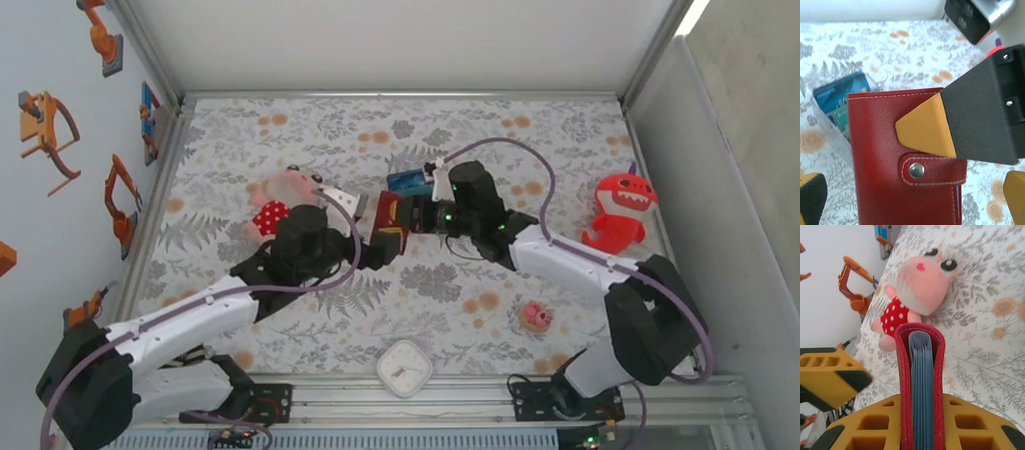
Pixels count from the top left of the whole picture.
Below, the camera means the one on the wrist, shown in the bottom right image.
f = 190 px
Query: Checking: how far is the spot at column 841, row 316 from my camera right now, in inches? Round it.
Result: 26 in.
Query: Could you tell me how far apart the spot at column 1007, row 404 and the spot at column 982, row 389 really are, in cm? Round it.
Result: 4 cm.
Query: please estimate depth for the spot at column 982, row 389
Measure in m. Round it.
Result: 0.24 m.
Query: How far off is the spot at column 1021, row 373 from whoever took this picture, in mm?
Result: 214 mm.
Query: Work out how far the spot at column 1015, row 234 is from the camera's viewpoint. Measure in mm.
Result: 272 mm.
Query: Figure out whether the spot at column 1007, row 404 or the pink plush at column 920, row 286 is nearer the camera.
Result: The spot at column 1007, row 404.
